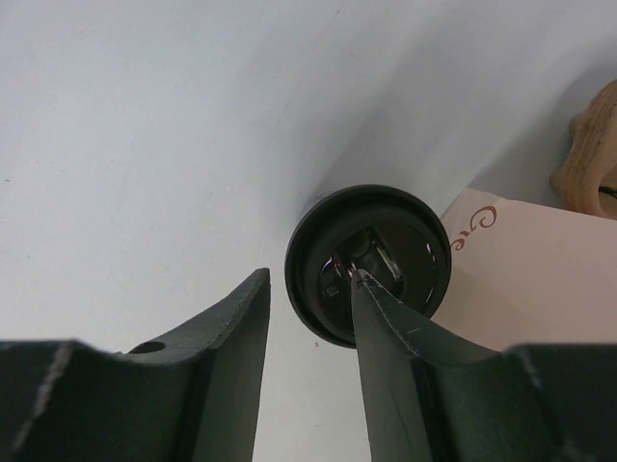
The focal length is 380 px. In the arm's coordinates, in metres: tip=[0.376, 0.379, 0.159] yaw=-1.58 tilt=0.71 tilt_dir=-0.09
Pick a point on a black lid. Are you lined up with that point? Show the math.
Black lid: at (386, 245)
Going straight down, the gripper lands at: (306, 259)
Gap right in the image ≈ 0.039 m
Gap up in the image ≈ 0.004 m
Image right, in the arm's axes = (cos(yaw), sin(yaw)) = (cos(-1.58), sin(-1.58)) = (-0.009, -1.000)
Image up, in the arm's axes = (-sin(yaw), cos(yaw)) = (1.000, -0.009)
Move = gap right * image right + gap up * image up = 0.039 * (-0.009, -1.000) + 0.004 * (1.000, -0.009) = (0.004, -0.039) m
New position = tip + move = (0.376, 0.379) + (0.004, -0.039) = (0.380, 0.340) m
Length of the move = sqrt(0.004^2 + (-0.039)^2) = 0.039 m
Lined up (within 0.02 m)? 0.039 >= 0.02, so no
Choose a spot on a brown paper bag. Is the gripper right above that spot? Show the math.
Brown paper bag: at (540, 265)
Going straight down, the gripper lands at: (306, 259)
Gap right in the image ≈ 0.118 m
Gap up in the image ≈ -0.007 m
Image right, in the arm's axes = (cos(yaw), sin(yaw)) = (cos(-1.58), sin(-1.58)) = (-0.009, -1.000)
Image up, in the arm's axes = (-sin(yaw), cos(yaw)) = (1.000, -0.009)
Move = gap right * image right + gap up * image up = 0.118 * (-0.009, -1.000) + (-0.007) * (1.000, -0.009) = (-0.008, -0.118) m
New position = tip + move = (0.376, 0.379) + (-0.008, -0.118) = (0.368, 0.261) m
Length of the move = sqrt((-0.008)^2 + (-0.118)^2) = 0.118 m
Lined up (within 0.02 m)? 0.118 >= 0.02, so no
